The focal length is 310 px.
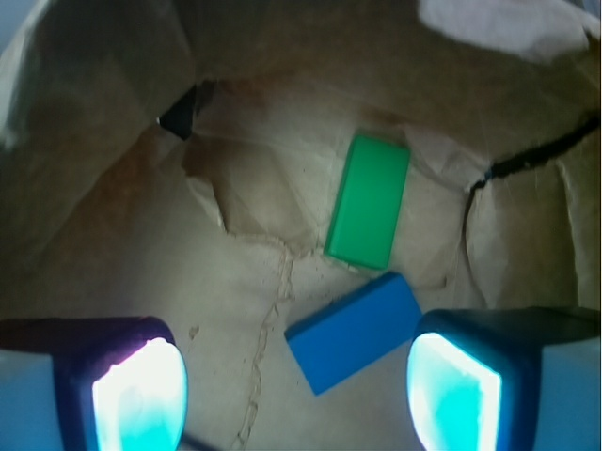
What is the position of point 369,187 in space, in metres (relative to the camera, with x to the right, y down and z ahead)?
(0.042, -0.022, 0.157)

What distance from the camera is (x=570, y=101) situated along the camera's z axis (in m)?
0.095

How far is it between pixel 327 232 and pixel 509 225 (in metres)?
0.088

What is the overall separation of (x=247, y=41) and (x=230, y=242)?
9.8 cm

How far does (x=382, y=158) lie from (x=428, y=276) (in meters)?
0.068

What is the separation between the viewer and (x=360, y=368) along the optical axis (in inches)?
5.72

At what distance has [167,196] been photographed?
171 millimetres

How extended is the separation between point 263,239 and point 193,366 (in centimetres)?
7.6

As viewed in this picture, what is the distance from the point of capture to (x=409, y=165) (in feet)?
0.575

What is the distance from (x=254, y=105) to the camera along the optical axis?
16.2 cm

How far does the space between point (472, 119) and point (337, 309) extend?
0.352 ft

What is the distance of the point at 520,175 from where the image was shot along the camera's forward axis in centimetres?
13.3

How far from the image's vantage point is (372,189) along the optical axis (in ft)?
0.515

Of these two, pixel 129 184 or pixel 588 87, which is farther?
pixel 129 184

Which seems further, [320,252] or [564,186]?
[320,252]

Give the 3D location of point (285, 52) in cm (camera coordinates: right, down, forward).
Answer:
(0.0, -7.3, 12.4)

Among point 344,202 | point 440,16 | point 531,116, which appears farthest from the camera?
point 344,202

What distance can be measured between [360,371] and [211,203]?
0.113m

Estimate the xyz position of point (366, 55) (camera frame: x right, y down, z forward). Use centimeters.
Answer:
(3.4, -7.2, 12.6)

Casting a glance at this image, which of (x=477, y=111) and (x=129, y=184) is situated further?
(x=129, y=184)

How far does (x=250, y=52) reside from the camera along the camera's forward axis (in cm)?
11.8

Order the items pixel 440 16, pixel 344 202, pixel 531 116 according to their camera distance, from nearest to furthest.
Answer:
pixel 440 16, pixel 531 116, pixel 344 202

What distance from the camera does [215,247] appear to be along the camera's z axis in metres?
0.170
